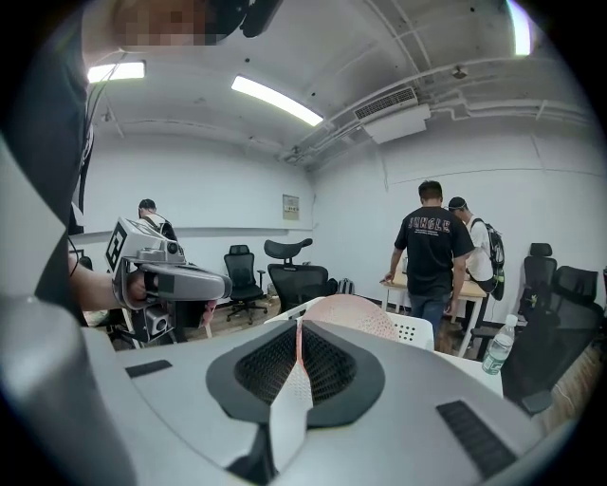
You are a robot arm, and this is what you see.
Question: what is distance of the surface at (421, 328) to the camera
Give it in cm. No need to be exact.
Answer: roughly 28 centimetres

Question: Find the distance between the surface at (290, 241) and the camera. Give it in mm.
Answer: roughly 3253 millimetres

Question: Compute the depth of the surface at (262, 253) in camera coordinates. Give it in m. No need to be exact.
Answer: roughly 2.87 metres

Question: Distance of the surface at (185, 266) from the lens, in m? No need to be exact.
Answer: roughly 0.17 metres

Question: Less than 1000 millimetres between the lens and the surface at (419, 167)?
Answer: no

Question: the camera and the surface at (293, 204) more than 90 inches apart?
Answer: yes

